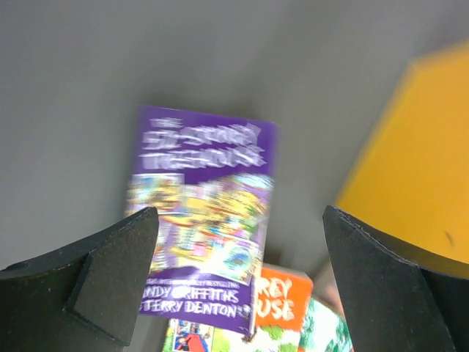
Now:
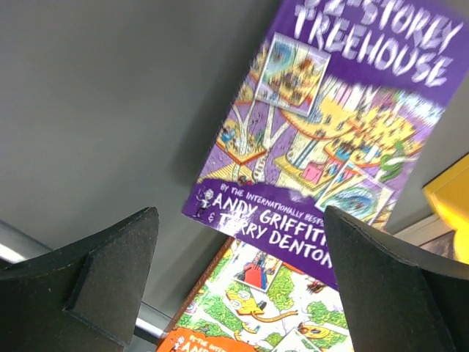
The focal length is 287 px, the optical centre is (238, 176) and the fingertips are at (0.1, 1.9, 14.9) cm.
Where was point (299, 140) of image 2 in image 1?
[181, 231]
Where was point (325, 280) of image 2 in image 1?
[240, 330]
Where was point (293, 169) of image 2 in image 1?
[185, 252]
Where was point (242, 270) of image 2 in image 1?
[185, 342]
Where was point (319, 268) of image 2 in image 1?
[228, 320]
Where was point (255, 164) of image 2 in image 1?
[158, 257]
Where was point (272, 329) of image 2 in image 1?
out of view
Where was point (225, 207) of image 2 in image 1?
[147, 295]
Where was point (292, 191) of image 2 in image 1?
[191, 267]
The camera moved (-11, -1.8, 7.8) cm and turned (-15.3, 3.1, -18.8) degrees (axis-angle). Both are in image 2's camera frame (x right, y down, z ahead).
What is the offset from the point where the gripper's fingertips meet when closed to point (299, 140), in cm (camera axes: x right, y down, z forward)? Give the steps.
Same point in image 1: (181, 231)
Lens distortion: small
Without the rotation = (181, 231) rotated by (15.3, -3.1, 18.8) degrees = (163, 131)
Disparity in x = 163 - 299 = -136 px
Pixels from centre = 163 - 238 = -75 px
Depth = (focal length × move right - pixels from centre × move ahead) / disparity = (287 × (-11) - (-75) × 7.8) / (-136) = (-3157 - (-585)) / (-136) = -2572 / (-136) = 18.9 cm
Right of the camera = (x - centre x) × depth / focal length = (299 - 238) × 18.9 / 287 = 4.0 cm
Down from the camera = (y - centre y) × depth / focal length = (140 - 176) × 18.9 / 287 = -2.4 cm
Offset = (right, down, depth) - fingertips = (4.0, -2.4, 18.9) - (0.1, 1.9, 14.9) = (3.9, -4.3, 4.0) cm
Between the fingers? no
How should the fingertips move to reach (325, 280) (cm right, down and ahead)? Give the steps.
Same point in image 1: (240, 330)
Lens distortion: small
Without the rotation = (240, 330) rotated by (15.3, -3.1, 18.8) degrees = (192, 234)
Disparity in x = 192 - 325 = -133 px
Pixels from centre = 192 - 238 = -46 px
Depth = (focal length × move right - pixels from centre × move ahead) / disparity = (287 × (-11) - (-46) × 7.8) / (-133) = (-3157 - (-358.8)) / (-133) = -2798.2 / (-133) = 21.0 cm
Right of the camera = (x - centre x) × depth / focal length = (325 - 238) × 21.0 / 287 = 6.4 cm
Down from the camera = (y - centre y) × depth / focal length = (280 - 176) × 21.0 / 287 = 7.6 cm
Offset = (right, down, depth) - fingertips = (6.4, 7.6, 21.0) - (0.1, 1.9, 14.9) = (6.3, 5.7, 6.1) cm
Between the fingers? no
